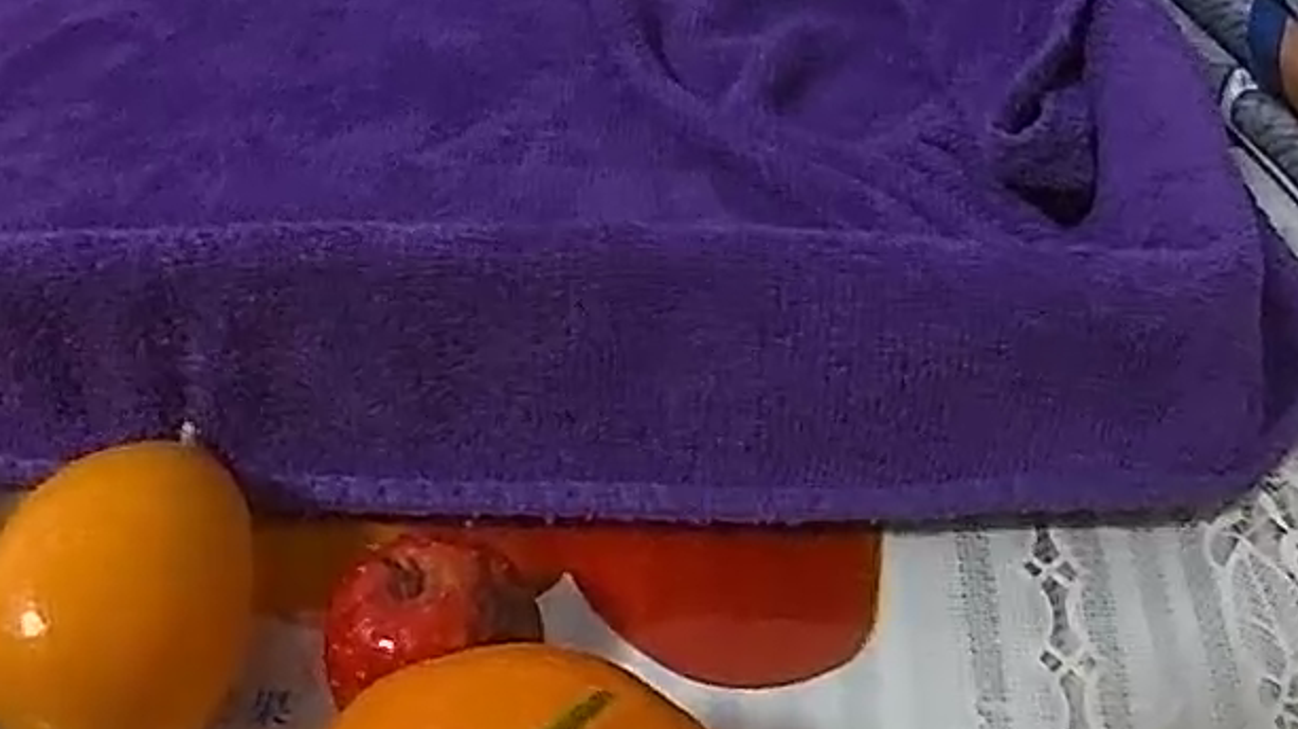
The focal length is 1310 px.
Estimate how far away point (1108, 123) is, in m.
0.174
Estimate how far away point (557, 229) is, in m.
0.142
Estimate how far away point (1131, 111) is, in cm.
16.9
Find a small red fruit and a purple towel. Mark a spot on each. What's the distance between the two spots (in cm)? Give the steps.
Small red fruit: pixel (433, 592), depth: about 13.3 cm
Purple towel: pixel (657, 132), depth: about 21.0 cm
Difference across the image: about 8.0 cm
Depth difference = 21.0 - 13.3 = 7.7 cm
Straight-line distance = sqrt(difference across the image^2 + depth difference^2) = sqrt(8.0^2 + 7.7^2) = 11.1 cm
